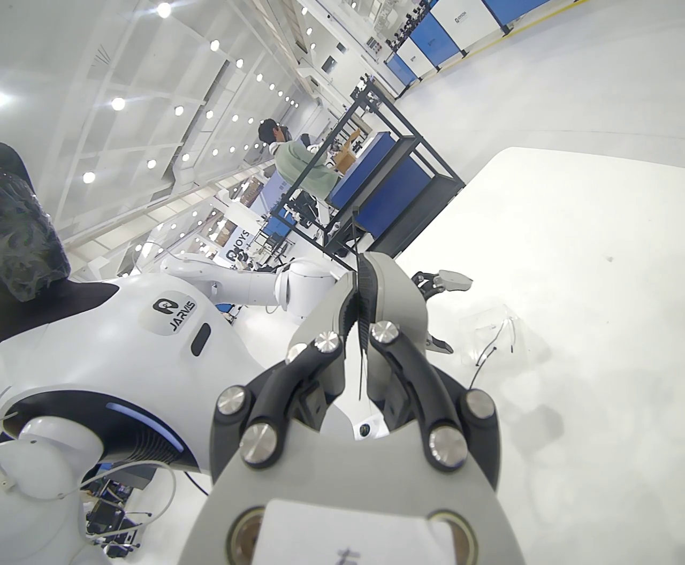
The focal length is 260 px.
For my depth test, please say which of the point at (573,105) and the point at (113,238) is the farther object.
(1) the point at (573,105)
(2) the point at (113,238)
(2)
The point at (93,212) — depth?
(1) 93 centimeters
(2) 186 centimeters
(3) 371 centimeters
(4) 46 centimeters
(3)
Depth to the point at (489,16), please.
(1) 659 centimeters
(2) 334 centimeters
(2)
